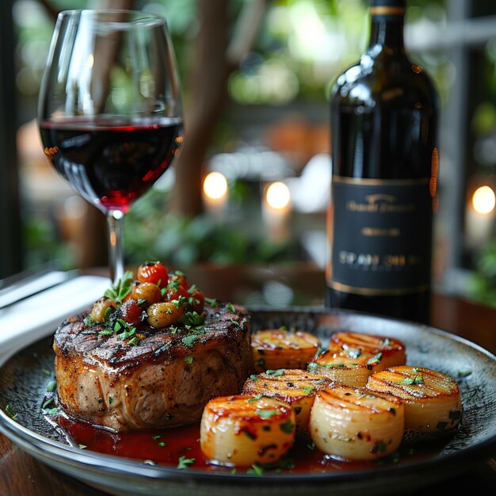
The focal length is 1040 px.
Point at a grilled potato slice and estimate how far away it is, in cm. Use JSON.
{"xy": [422, 397], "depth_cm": 45.9}
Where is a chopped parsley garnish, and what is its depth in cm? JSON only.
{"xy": [120, 288], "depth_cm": 53.0}
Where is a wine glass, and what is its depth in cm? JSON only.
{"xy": [109, 110], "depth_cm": 61.7}
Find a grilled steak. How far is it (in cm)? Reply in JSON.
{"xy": [151, 370], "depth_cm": 47.2}
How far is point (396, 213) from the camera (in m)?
0.624
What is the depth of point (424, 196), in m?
0.630
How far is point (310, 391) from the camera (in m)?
0.469
